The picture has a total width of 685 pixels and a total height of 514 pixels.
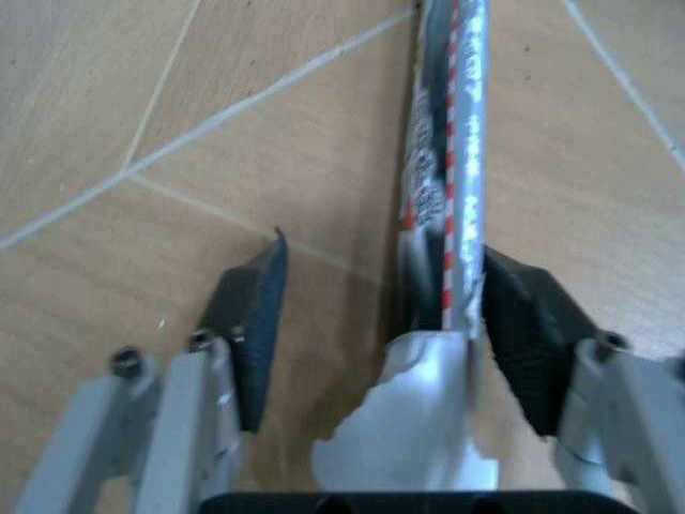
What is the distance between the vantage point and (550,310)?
89 millimetres

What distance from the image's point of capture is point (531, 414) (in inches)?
3.76

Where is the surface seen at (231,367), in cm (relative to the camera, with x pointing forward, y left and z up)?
(8.7, 2.8, -2.1)

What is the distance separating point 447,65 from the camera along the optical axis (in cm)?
13.0

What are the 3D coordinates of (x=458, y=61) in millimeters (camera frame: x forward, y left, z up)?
(126, -43, 54)

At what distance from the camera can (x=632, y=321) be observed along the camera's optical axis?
0.132 metres

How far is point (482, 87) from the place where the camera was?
0.406ft

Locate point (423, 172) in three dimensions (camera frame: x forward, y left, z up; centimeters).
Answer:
(12.3, -2.9, 2.3)

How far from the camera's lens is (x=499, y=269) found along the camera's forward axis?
110 millimetres

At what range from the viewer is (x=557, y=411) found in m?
0.090

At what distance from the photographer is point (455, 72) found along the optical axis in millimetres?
126

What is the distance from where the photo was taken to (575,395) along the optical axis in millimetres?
82

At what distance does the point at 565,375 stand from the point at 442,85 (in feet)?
0.277
